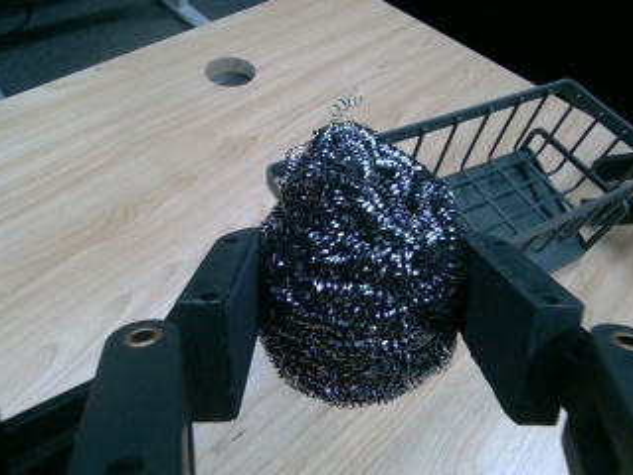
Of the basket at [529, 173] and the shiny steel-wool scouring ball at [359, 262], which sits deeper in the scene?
The basket
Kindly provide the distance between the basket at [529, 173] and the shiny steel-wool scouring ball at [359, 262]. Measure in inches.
11.8 inches
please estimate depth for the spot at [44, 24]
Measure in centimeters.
149.5 centimeters
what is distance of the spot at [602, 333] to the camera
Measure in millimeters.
67 millimeters
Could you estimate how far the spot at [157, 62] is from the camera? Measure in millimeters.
427 millimeters
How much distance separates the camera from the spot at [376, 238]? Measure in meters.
0.085 meters
